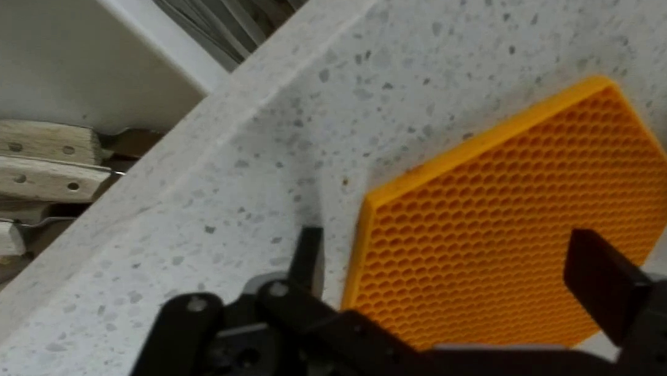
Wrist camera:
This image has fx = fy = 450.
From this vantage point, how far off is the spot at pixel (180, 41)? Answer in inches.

Estimated at 9.4 inches.

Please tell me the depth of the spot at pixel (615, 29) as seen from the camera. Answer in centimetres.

Estimated at 15.3 centimetres.

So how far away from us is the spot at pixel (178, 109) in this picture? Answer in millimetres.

Looks like 272 millimetres.

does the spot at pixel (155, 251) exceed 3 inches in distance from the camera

Yep.

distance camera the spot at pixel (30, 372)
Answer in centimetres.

It's 14.8 centimetres away.

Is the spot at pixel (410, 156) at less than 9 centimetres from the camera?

Nope.

